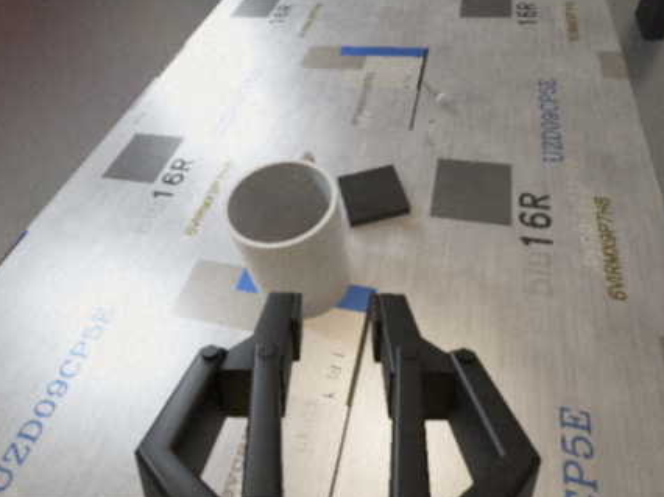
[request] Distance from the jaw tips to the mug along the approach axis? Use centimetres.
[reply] 18.2
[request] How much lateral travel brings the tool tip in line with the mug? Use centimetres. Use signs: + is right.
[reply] -4.1
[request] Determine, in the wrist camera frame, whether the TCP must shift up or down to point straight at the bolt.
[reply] up
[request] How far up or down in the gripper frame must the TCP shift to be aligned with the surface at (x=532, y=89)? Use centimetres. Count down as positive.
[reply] -2.4
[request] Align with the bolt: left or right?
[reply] right
